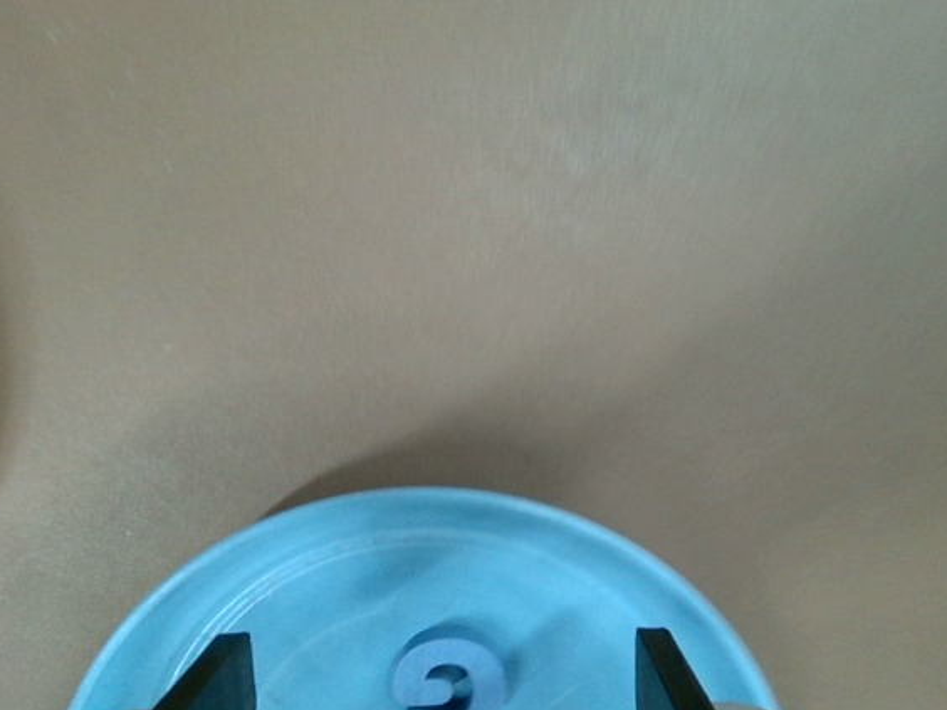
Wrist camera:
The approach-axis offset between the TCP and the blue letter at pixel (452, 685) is 13 mm.
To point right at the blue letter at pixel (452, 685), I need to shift 1 mm right and 20 mm down.
